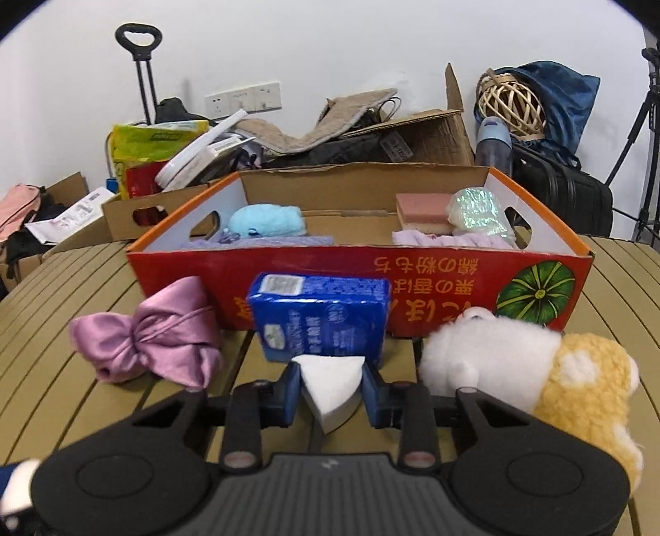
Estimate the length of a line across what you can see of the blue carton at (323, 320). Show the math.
Actual span ~ 7.3 cm
Edges: (252, 316), (386, 324)
Span in pixels = sqrt((386 - 252)**2 + (324 - 316)**2) = 134 px
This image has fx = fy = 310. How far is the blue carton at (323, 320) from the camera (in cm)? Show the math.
Depth = focal length * actual span / span in pixels = 310 * 7.3 / 134 = 16.9 cm
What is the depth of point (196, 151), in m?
0.39
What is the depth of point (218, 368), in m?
0.18
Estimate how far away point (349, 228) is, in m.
0.35
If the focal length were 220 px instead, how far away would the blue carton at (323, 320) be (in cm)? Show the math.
Depth = focal length * actual span / span in pixels = 220 * 7.3 / 134 = 12.0 cm
